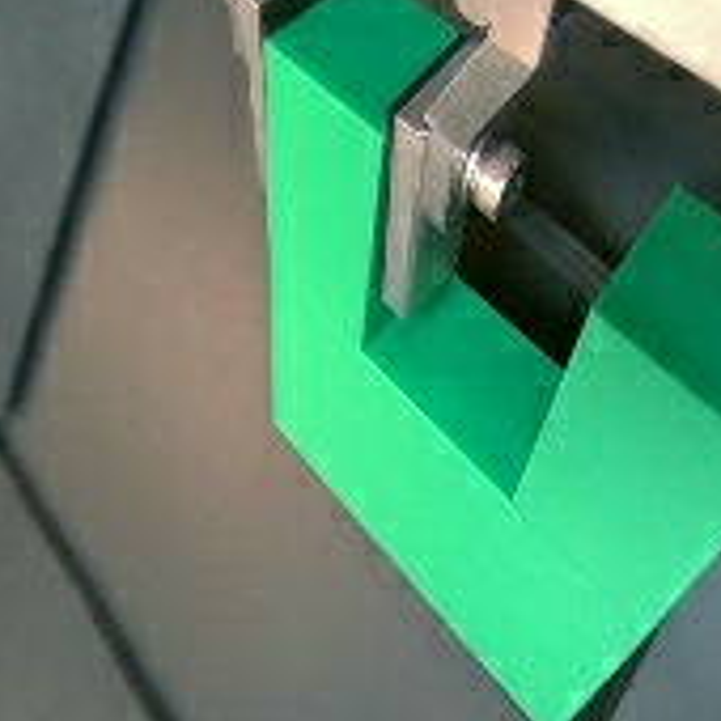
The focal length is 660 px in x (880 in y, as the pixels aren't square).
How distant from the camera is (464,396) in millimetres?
147

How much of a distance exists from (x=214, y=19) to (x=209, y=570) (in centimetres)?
17.4

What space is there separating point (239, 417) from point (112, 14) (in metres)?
0.142

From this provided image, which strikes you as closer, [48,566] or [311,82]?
[311,82]

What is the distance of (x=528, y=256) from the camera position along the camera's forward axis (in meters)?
0.207

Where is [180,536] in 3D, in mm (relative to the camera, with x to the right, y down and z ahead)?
(-80, 59, 291)

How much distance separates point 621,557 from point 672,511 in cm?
1.6

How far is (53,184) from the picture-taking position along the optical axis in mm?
297

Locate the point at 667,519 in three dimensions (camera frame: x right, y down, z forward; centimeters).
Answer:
(4.9, 1.9, 10.9)

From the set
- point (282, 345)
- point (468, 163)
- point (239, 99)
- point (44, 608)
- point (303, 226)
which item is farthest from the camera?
point (44, 608)

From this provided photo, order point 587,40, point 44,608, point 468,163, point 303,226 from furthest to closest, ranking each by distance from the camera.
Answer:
1. point 44,608
2. point 587,40
3. point 303,226
4. point 468,163

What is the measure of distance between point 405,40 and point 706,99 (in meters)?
0.106

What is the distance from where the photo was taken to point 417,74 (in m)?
0.124

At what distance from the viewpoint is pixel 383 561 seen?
24.4 centimetres

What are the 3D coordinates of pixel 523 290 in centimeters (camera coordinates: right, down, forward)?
(5.0, -1.6, 20.9)

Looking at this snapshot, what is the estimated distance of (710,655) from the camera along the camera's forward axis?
19.6cm

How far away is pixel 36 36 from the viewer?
10.81 inches

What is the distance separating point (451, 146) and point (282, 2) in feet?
0.145

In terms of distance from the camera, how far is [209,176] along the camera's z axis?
0.272 metres

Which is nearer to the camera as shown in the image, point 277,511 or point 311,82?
point 311,82

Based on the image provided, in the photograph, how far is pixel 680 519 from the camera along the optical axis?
0.351 feet

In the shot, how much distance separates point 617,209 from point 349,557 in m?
0.130

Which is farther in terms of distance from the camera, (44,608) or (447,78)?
(44,608)
